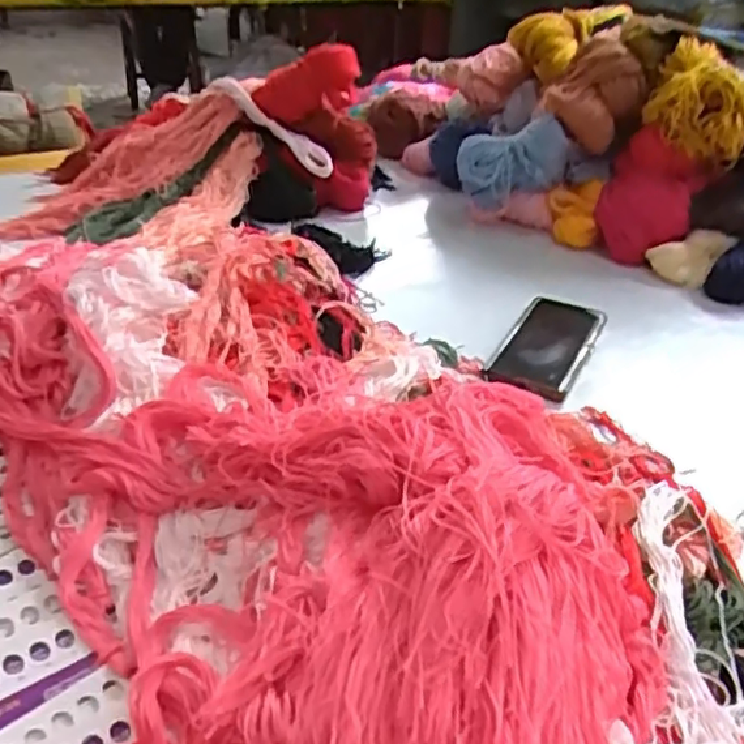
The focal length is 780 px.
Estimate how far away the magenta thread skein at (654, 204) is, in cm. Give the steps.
Edges: (671, 146), (616, 262)
Real span ≈ 15.0 cm
Apparent span = √((671 - 616)² + (262 - 146)²) = 128 px
Depth = focal length × real span / apparent span = 780 × 15.0 / 128 = 91.4 cm
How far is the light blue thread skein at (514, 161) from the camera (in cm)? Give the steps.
Edges: (459, 181), (570, 140)
Real span ≈ 14.3 cm
Apparent span = √((570 - 459)² + (181 - 140)²) = 118 px
Depth = focal length × real span / apparent span = 780 × 14.3 / 118 = 94.5 cm
